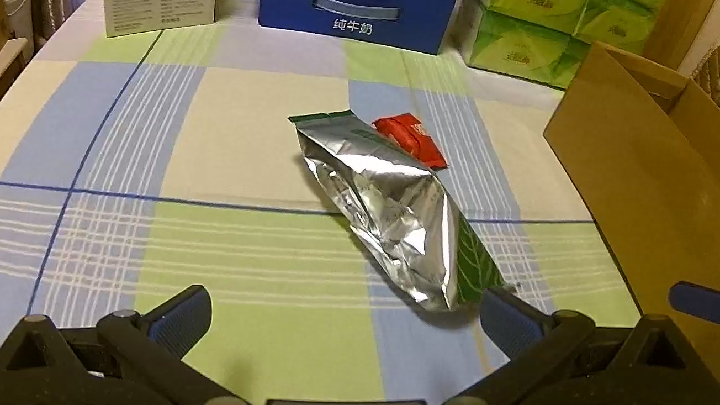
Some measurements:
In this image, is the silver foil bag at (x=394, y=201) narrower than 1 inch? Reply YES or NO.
NO

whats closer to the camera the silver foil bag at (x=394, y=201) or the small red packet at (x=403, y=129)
silver foil bag

